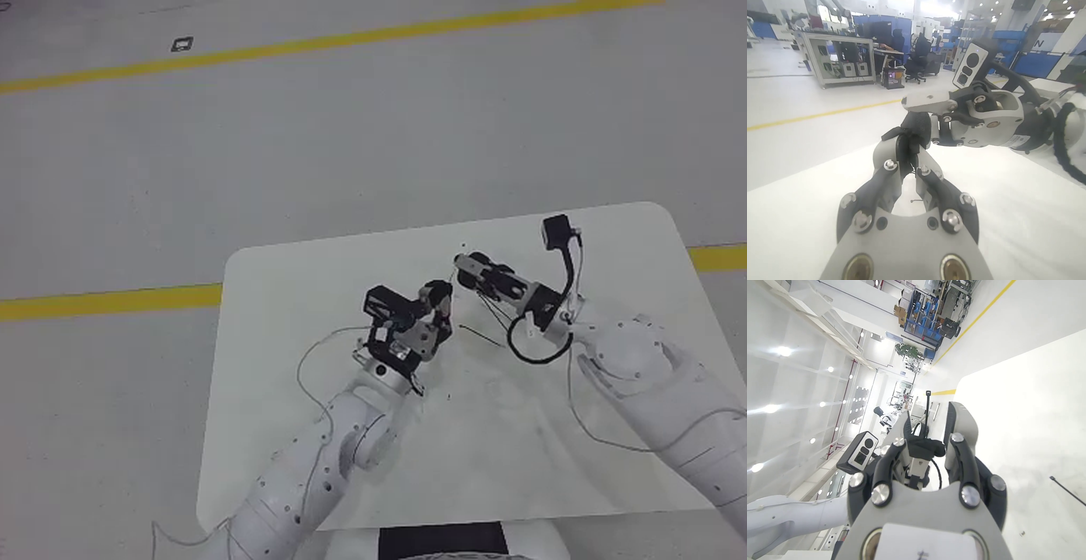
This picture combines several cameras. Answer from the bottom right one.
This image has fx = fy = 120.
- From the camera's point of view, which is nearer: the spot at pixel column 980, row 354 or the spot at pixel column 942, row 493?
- the spot at pixel column 942, row 493
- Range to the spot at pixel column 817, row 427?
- 5.09 meters
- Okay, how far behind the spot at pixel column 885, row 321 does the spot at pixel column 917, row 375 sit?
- 2.29 meters
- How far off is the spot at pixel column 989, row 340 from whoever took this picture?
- 1.69 meters
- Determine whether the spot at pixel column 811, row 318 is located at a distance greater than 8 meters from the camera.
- no
